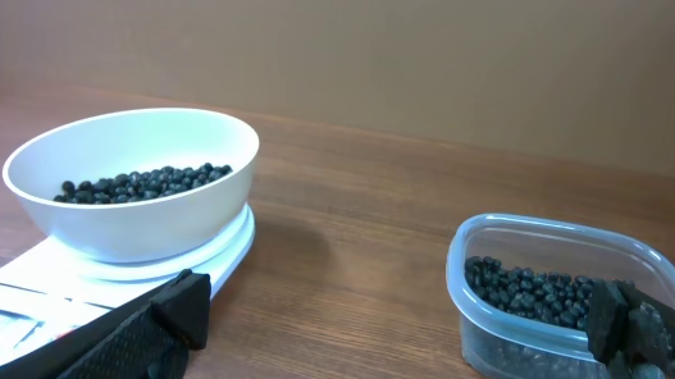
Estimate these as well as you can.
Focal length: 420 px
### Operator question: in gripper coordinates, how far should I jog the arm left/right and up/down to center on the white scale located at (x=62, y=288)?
left 239 millimeters and down 139 millimeters

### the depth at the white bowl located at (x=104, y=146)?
362 millimeters

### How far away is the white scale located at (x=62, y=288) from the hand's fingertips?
313 millimeters

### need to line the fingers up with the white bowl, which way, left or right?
left

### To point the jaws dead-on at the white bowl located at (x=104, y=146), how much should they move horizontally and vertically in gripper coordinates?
left 262 millimeters and down 78 millimeters

